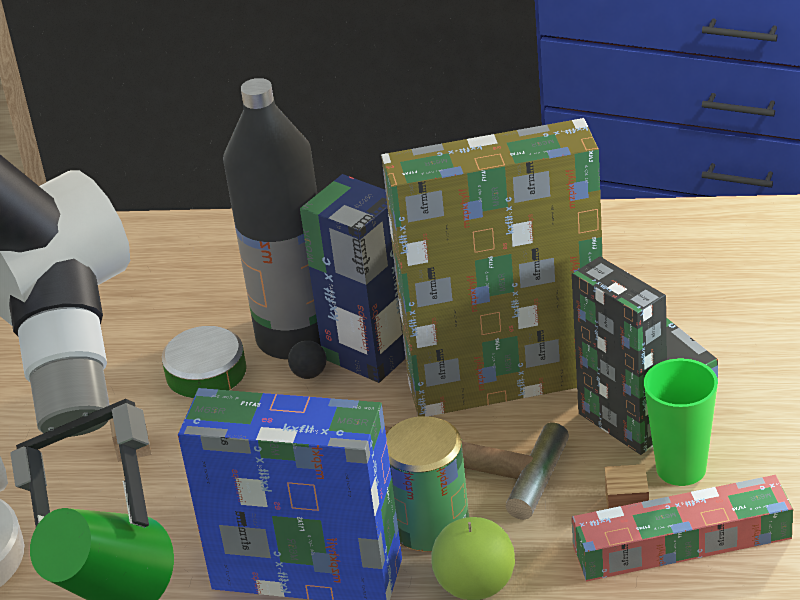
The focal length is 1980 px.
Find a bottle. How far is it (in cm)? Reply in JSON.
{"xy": [272, 219], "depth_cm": 196.9}
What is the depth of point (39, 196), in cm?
158.5
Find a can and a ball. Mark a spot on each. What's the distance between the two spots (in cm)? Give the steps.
Can: at (203, 360), depth ≈ 203.9 cm
Ball: at (307, 359), depth ≈ 202.8 cm
Gap across the image ≈ 10.8 cm
Depth gap = 203.9 − 202.8 = 1.1 cm
Total distance = √(gap across the image² + depth gap²) = √(10.8² + 1.1²) = 10.9 cm
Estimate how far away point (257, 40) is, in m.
4.395
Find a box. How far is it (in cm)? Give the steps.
Location: (354, 277)
Edges: (340, 176), (364, 376)
Size in the image = √((364 − 340)² + (376 − 176)²) = 201 px
Physical size ≈ 21.2 cm
Depth = focal length × physical size ÷ size in the image = 1980 × 21.2 ÷ 201 = 208.8 cm
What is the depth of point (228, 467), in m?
1.723
